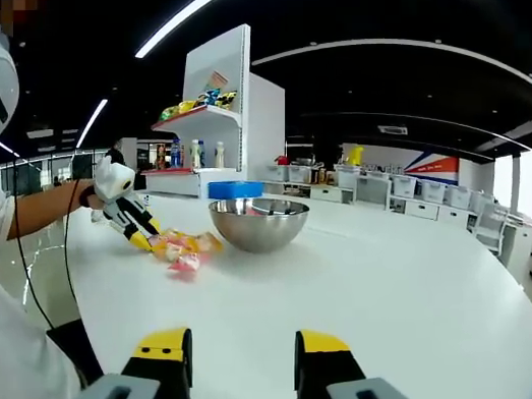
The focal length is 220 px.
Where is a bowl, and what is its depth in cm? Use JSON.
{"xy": [254, 224], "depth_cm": 34.1}
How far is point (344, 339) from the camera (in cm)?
18.7
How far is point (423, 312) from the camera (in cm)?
20.1
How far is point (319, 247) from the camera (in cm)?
45.4
